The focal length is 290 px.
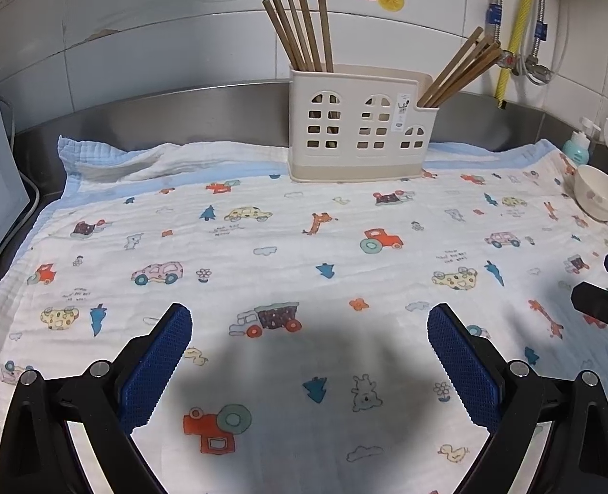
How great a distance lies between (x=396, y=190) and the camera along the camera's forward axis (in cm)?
36.0

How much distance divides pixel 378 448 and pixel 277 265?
17.2 centimetres

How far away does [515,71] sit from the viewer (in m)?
0.413

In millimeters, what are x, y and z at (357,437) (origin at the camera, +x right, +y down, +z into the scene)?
(32, 119, 152)

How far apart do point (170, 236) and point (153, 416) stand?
18.3cm

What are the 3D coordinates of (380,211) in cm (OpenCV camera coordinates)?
(8.8, -4.0, 32.8)

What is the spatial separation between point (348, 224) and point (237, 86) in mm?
240

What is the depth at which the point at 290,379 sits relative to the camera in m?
0.183

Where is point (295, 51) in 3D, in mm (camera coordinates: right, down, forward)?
(-10, -200, 254)

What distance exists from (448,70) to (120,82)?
453 mm

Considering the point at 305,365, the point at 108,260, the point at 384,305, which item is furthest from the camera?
the point at 108,260

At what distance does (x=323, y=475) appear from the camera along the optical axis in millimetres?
134

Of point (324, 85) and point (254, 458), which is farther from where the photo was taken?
point (324, 85)

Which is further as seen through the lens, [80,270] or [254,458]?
[80,270]

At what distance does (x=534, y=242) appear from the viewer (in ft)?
0.954

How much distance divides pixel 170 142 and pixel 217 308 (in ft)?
0.923

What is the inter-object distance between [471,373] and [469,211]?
0.318 meters

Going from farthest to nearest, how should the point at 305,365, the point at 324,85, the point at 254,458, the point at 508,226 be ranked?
the point at 508,226, the point at 324,85, the point at 305,365, the point at 254,458

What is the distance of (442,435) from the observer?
148mm

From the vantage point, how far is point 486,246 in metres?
0.285

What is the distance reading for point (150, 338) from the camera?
8.4 centimetres

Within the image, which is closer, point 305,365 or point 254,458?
point 254,458

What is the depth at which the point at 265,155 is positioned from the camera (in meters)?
0.400
